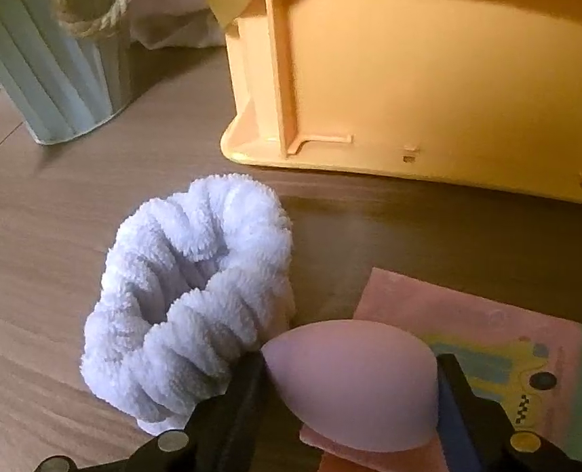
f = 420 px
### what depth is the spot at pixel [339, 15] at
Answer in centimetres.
15.4 centimeters

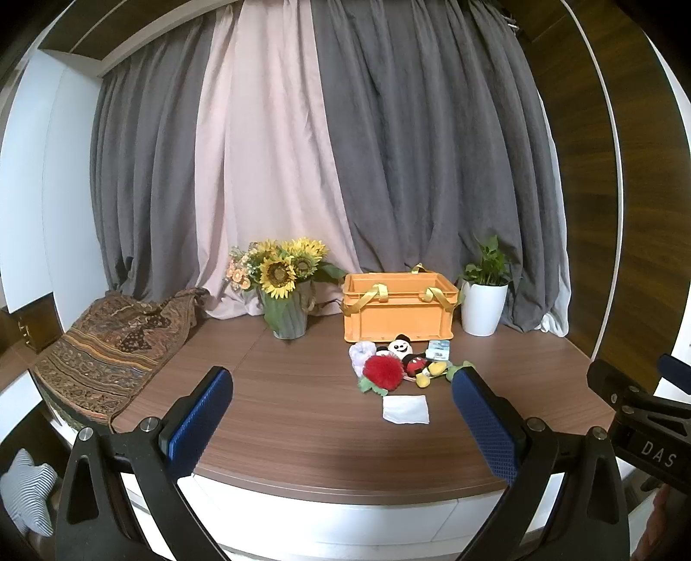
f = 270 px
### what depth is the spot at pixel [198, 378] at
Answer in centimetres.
52.8 centimeters

